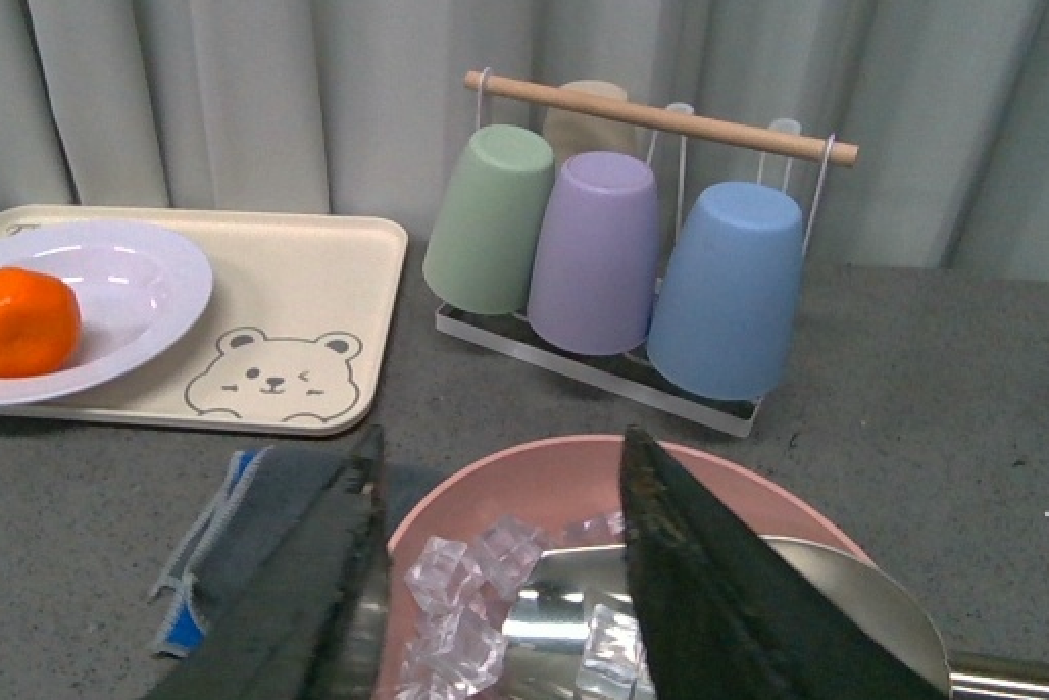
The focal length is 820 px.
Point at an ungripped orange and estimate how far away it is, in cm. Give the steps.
Pixel: (17, 315)
Endpoints: (18, 268), (18, 376)
Size in pixels = 376 - 268 = 108 px
True size ≈ 7.1 cm
Depth = focal length × true size / size in pixels = 820 × 7.1 / 108 = 53.9 cm
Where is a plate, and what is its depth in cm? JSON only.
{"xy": [139, 278], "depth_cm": 64.8}
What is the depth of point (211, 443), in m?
0.508
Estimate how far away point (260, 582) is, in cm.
7.3
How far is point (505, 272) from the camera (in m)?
0.513
